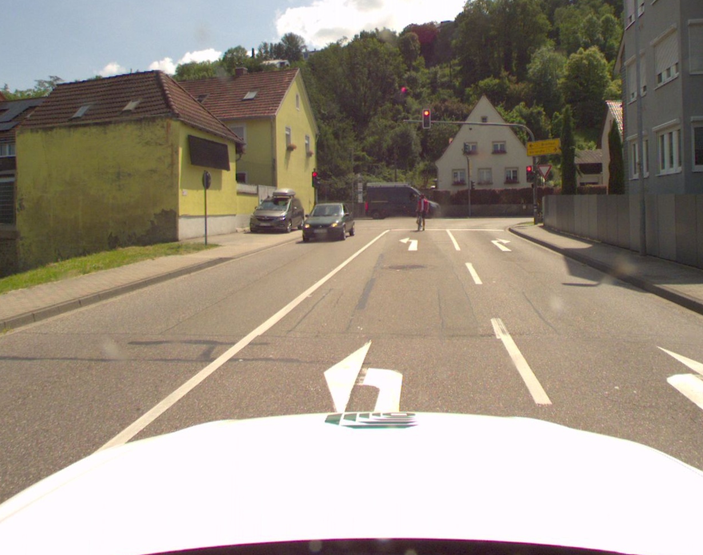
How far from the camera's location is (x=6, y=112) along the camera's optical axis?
39.1 m

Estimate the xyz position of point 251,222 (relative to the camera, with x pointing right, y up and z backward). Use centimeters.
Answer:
(-492, 275, -2733)

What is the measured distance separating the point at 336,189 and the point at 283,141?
76.3 feet

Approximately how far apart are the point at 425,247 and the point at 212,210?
10003 millimetres

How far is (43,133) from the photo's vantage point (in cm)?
2256

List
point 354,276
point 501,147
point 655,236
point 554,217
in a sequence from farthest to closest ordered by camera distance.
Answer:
point 501,147 > point 554,217 > point 655,236 > point 354,276

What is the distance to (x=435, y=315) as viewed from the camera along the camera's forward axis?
748 centimetres

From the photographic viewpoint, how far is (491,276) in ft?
36.2

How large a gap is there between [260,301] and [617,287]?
6.05 m

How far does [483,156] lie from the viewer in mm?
53609

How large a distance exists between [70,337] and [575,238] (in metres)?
16.1

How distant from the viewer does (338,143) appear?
65.4m

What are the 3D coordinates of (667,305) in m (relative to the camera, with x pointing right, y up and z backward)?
(4.55, -0.38, -7.99)

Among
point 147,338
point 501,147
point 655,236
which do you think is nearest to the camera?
point 147,338

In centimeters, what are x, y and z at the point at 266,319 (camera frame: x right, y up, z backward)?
(-110, -51, -735)

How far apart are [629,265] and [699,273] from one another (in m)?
1.49

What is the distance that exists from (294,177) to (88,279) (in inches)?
935

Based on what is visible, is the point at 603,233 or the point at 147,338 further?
the point at 603,233

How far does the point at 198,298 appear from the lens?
9175mm

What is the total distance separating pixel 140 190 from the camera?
822 inches

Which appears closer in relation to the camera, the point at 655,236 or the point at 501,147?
the point at 655,236

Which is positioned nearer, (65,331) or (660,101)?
(65,331)

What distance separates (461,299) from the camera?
28.4 ft
